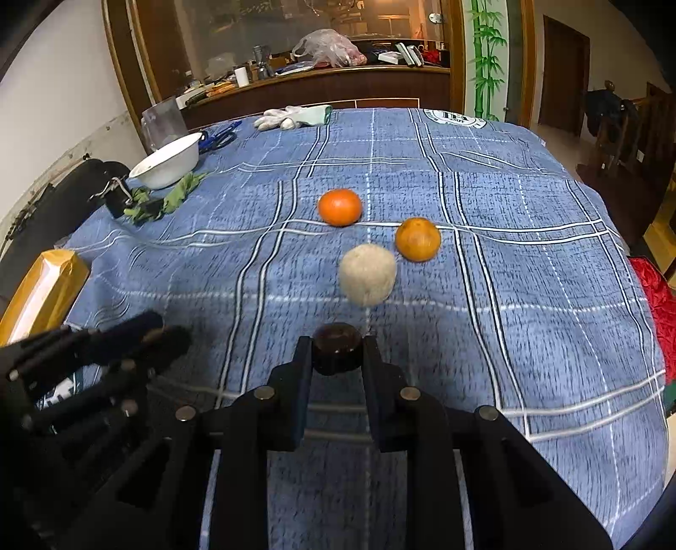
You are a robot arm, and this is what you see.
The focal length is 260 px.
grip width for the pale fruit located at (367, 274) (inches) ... 1.3
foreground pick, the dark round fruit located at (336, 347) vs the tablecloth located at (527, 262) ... dark round fruit
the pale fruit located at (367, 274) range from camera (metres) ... 0.144
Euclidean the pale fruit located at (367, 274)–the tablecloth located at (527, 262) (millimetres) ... 133
